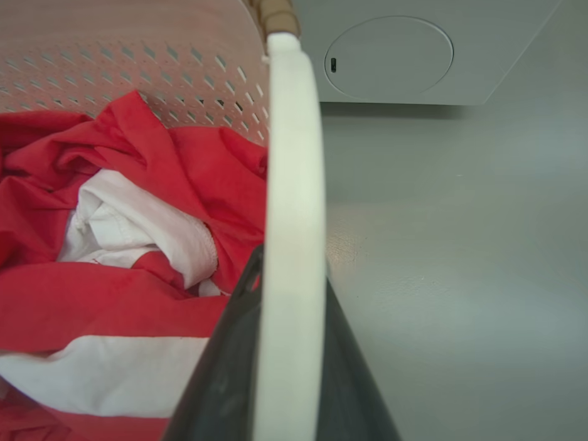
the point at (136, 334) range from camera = 0.14 m.
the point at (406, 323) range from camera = 0.31 m.
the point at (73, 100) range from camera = 0.19 m.
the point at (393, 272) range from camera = 0.32 m.
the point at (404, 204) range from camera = 0.34 m.
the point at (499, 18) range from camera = 0.21 m.
